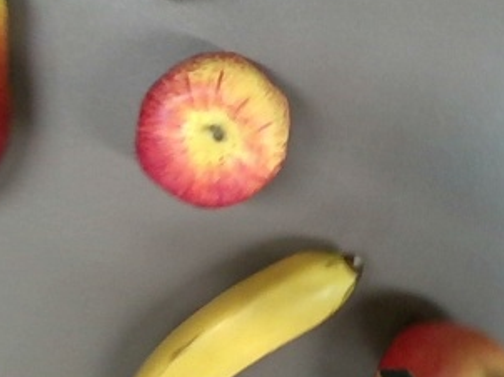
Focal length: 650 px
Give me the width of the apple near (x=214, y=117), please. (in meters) Around 0.067 m.
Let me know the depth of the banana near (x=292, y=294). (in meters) Around 0.326 m.
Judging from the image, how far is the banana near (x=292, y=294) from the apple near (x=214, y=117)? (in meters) Around 0.105 m.
